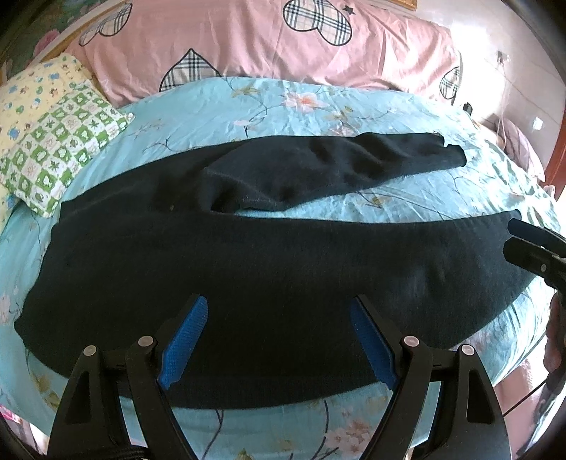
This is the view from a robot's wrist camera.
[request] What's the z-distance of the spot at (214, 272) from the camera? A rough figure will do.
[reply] It's 7 inches away.
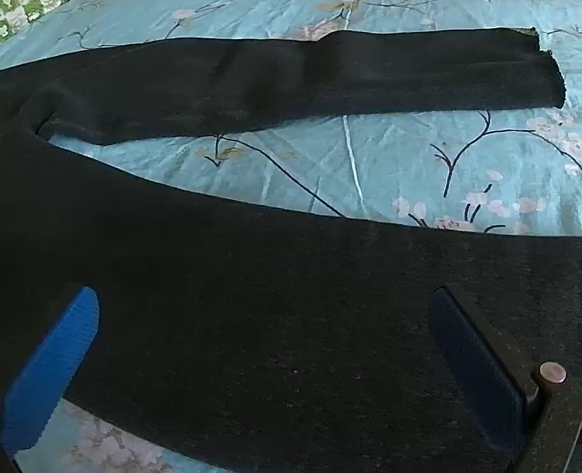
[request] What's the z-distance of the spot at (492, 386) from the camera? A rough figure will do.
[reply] It's 3 inches away.
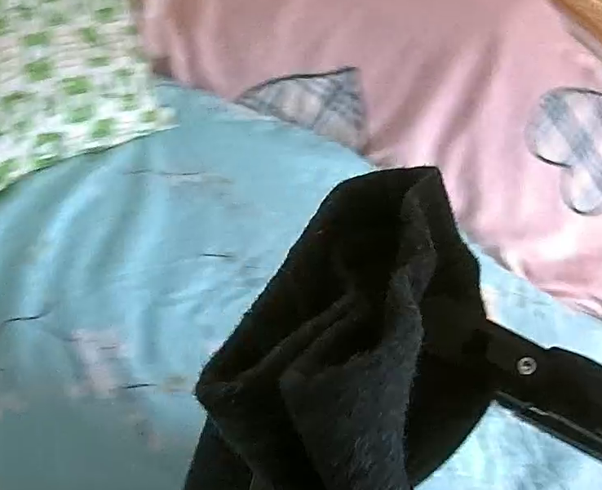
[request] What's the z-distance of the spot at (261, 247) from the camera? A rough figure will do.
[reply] It's 19 inches away.
